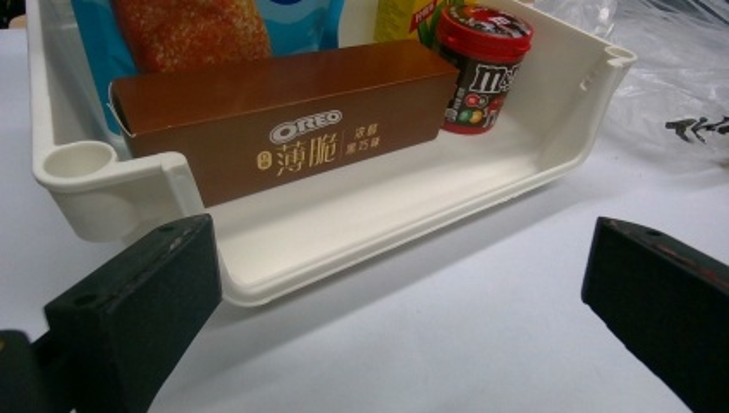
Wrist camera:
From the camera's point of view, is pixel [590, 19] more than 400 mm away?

No

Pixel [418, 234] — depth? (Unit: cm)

17.7 cm, roughly.

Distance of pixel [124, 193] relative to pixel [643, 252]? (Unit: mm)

Somewhere around 127 mm.

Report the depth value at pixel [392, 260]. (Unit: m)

0.194 m, roughly.

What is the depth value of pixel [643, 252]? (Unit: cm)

That's 7.2 cm.

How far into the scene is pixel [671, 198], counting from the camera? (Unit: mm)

Estimated at 264 mm.

